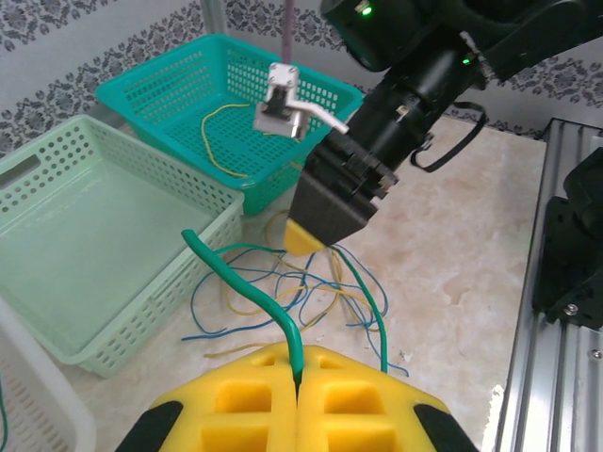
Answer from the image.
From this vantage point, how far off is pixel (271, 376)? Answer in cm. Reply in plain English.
Close to 7.4 centimeters.

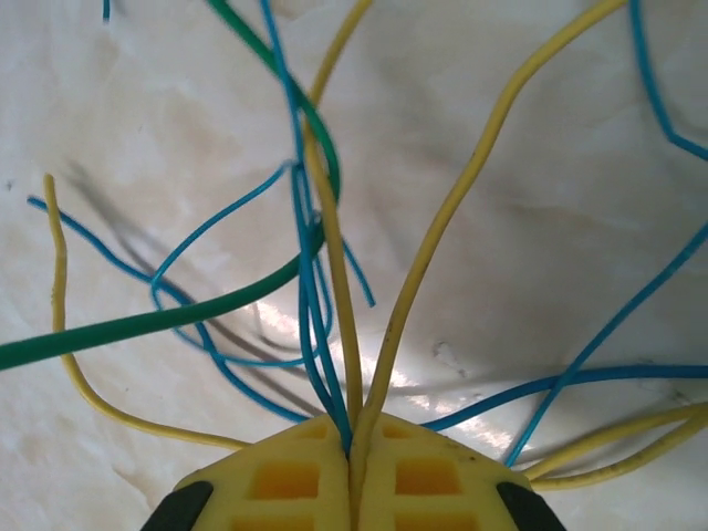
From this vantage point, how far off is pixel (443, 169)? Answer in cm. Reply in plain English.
Close to 11.6 centimeters.

